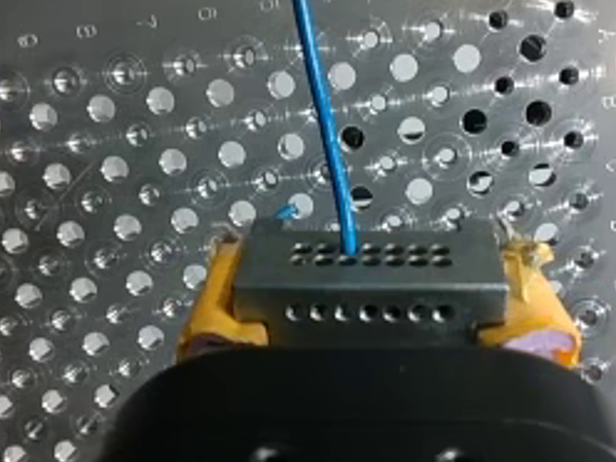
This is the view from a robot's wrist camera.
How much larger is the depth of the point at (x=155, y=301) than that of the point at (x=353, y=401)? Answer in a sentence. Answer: The camera's distance to the point at (x=155, y=301) is greater than its distance to the point at (x=353, y=401) by 187mm.
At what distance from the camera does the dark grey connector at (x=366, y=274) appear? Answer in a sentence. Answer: The dark grey connector at (x=366, y=274) is at a depth of 117mm.
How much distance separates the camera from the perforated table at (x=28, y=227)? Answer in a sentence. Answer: Measured from the camera, the perforated table at (x=28, y=227) is 268mm away.
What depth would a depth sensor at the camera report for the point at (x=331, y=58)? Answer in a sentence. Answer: From where the picture was taken, the point at (x=331, y=58) is about 241mm away.
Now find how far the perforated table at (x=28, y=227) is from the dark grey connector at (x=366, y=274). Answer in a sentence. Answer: Taking depth into account, the dark grey connector at (x=366, y=274) and the perforated table at (x=28, y=227) are 184mm apart.
